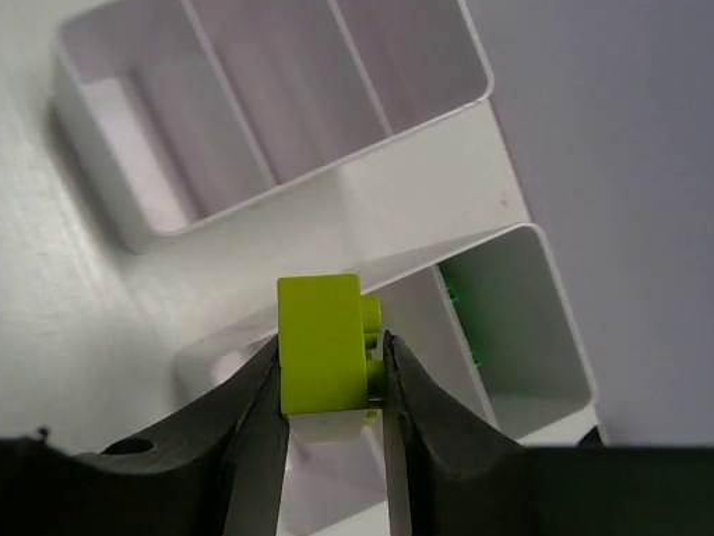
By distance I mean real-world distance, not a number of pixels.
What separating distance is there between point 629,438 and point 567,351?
250 millimetres

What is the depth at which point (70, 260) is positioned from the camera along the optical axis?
0.27m

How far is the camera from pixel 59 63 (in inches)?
8.63

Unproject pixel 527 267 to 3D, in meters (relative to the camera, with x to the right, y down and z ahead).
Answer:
(0.081, 0.000, 0.259)

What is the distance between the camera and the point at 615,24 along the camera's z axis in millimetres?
340

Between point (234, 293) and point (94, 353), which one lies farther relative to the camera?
point (234, 293)

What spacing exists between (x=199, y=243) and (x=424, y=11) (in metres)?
0.17

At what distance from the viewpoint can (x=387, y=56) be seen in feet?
0.90

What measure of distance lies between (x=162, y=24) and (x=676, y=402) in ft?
1.36

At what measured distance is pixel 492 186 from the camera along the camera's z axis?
1.399 ft

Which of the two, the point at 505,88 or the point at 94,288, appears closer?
the point at 94,288

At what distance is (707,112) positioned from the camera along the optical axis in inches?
12.51

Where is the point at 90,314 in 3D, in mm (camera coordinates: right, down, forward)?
(-133, 23, 272)

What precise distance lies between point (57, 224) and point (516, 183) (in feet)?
1.07

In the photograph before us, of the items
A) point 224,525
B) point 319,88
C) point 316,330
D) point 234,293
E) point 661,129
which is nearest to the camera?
point 224,525

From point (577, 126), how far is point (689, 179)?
83mm

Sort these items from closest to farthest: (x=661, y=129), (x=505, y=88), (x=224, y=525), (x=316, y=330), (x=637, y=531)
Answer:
1. (x=637, y=531)
2. (x=224, y=525)
3. (x=316, y=330)
4. (x=661, y=129)
5. (x=505, y=88)

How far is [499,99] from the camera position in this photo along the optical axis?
42.8cm

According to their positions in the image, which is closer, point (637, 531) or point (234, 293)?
point (637, 531)

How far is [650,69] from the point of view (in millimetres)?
334

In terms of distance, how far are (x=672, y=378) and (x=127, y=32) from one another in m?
0.41

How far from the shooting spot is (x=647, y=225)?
0.37 meters

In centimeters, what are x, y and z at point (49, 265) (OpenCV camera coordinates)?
(-14.9, -0.1, 26.5)
